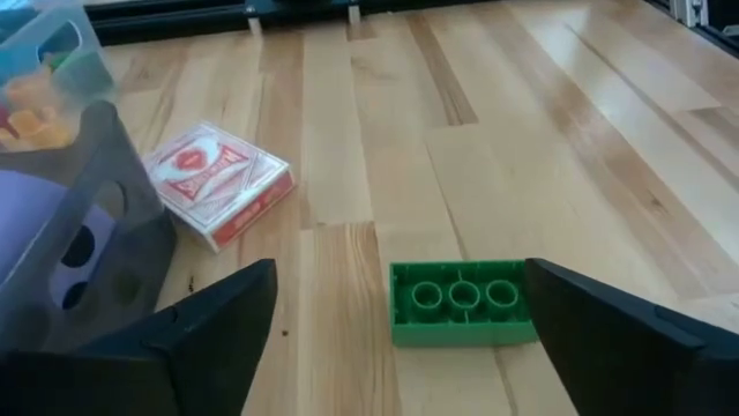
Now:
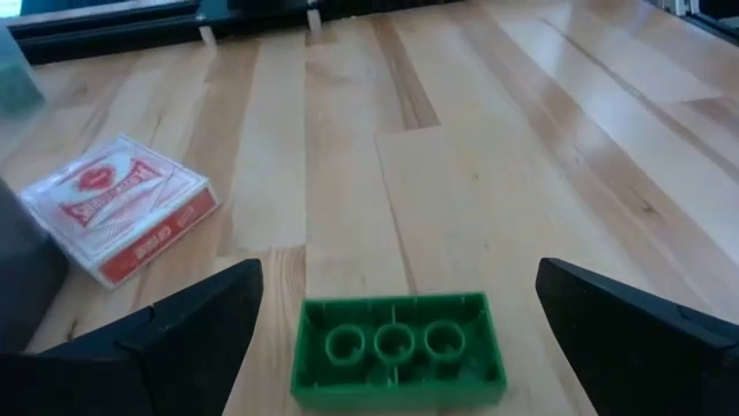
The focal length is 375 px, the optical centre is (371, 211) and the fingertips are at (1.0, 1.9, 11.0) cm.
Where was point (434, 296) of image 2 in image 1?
[492, 261]
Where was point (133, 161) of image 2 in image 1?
[220, 145]
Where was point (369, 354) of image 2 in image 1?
[445, 302]
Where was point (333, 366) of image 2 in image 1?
[419, 310]
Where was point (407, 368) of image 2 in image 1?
[473, 313]
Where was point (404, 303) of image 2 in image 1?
[469, 266]
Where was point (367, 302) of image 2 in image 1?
[441, 265]
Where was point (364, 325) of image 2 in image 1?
[439, 281]
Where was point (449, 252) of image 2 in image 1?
[493, 230]
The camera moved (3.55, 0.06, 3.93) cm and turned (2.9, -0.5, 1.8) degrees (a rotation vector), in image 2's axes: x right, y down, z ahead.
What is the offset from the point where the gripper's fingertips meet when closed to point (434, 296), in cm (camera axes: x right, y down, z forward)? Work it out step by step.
Match in image 1: (492, 261)
Lens distortion: small
Corrected for the turn = (492, 261) rotated by (-2.9, 0.5, -1.8) degrees = (498, 277)
Disparity in x = 498 − 434 = 64 px
Pixels from centre = 498 − 371 = 127 px
Depth = (focal length × move right − pixels from centre × move ahead) / disparity = (375 × 3.55 − 127 × 3.93) / 64 = (1331.25 − 499.11) / 64 = 832.14 / 64 = 13.0 cm
Right of the camera = (x − centre x) × depth / focal length = (434 − 371) × 13.0 / 375 = 2.2 cm
Down from the camera = (y − centre y) × depth / focal length = (296 − 211) × 13.0 / 375 = 2.9 cm
Offset = (right, down, depth) − fingertips = (2.2, 2.9, 13.0) − (1.0, 1.9, 11.0) = (1.2, 1.0, 2.0) cm
Is that point where the fingertips would close? no
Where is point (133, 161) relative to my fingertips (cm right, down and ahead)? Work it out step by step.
Match in image 1: (220, 145)
Lens distortion: small
Corrected for the turn = (220, 145) rotated by (-2.9, 0.5, -1.8) degrees = (223, 169)
Disparity in x = 223 − 133 = 90 px
Pixels from centre = 223 − 371 = -148 px
Depth = (focal length × move right − pixels from centre × move ahead) / disparity = (375 × 3.55 − (-148) × 3.93) / 90 = (1331.25 − (-581.64)) / 90 = 1912.89 / 90 = 21.3 cm
Right of the camera ≈ -13.7 cm
Down from the camera ≈ -2.9 cm
Offset = (right, down, depth) − fingertips = (-13.7, -2.9, 21.3) − (1.0, 1.9, 11.0) = (-14.7, -4.8, 10.3) cm
Is that point where the fingertips would close? no
